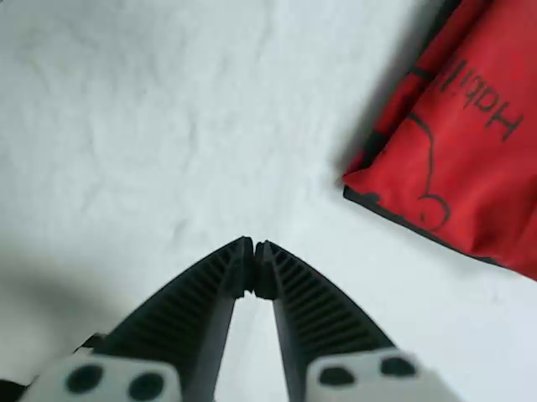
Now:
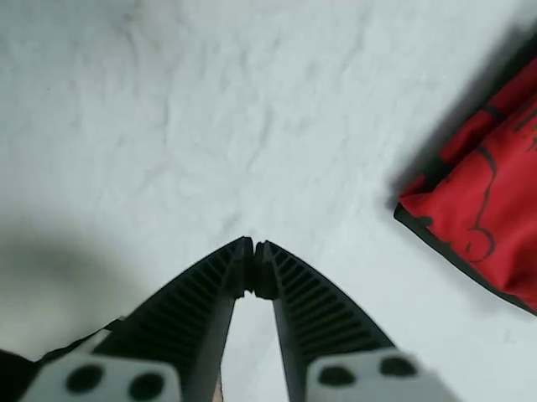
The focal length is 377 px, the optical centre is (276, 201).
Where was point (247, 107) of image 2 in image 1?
[170, 114]
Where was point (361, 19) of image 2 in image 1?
[267, 2]
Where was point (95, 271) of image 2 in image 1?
[62, 297]
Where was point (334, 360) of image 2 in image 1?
on the gripper
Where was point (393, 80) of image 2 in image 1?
[314, 59]
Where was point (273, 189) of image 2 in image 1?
[216, 191]
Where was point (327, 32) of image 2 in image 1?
[234, 22]
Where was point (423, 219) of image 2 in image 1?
[370, 196]
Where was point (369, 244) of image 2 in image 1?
[325, 228]
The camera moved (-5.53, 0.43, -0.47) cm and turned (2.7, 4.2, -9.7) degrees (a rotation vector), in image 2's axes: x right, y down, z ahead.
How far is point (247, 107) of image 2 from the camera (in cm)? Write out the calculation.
In image 1: (170, 114)
Lens distortion: small
Corrected for the turn = (170, 114) rotated by (-2.7, -4.2, 9.7) degrees = (156, 112)
Disparity in x = 156 - 247 = -91 px
Pixels from centre = 156 - 276 = -120 px
Depth = (focal length * move right - pixels from centre * move ahead) / disparity = (377 * (-5.53) - (-120) * (-0.47)) / (-91) = (-2084.81 - 56.4) / (-91) = -2141.21 / (-91) = 23.5 cm
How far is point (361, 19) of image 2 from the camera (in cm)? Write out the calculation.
In image 1: (267, 2)
Lens distortion: small
Corrected for the turn = (267, 2) rotated by (-2.7, -4.2, 9.7) degrees = (271, 23)
Disparity in x = 271 - 361 = -90 px
Pixels from centre = 271 - 276 = -5 px
Depth = (focal length * move right - pixels from centre * move ahead) / disparity = (377 * (-5.53) - (-5) * (-0.47)) / (-90) = (-2084.81 - 2.35) / (-90) = -2087.16 / (-90) = 23.2 cm
